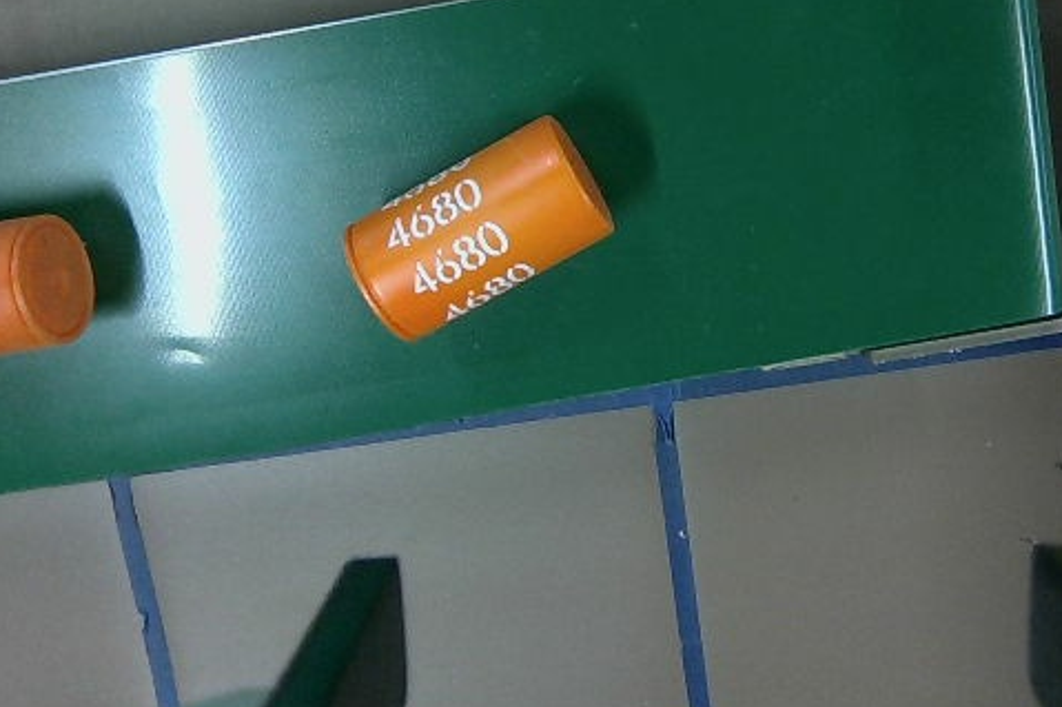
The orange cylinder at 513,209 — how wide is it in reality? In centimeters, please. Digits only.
4.8
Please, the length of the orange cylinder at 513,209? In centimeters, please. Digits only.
8.7
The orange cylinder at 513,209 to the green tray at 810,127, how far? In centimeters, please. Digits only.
11.1
